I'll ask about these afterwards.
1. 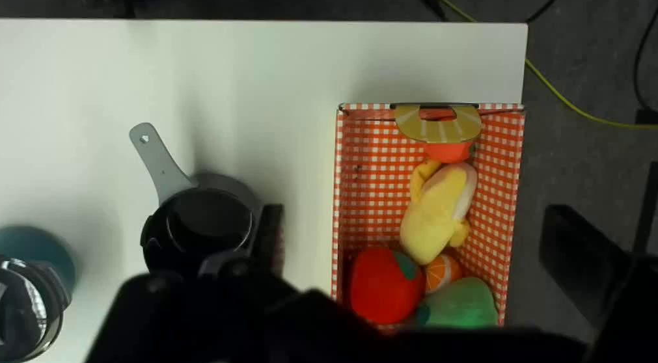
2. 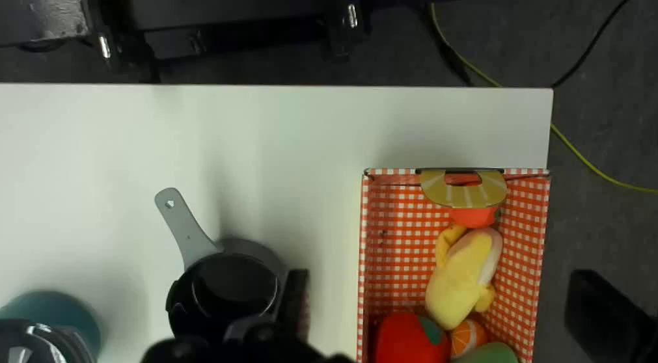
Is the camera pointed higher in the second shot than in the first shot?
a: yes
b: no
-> a
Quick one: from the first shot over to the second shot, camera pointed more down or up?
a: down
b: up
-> b
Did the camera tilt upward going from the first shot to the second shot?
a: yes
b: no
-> a
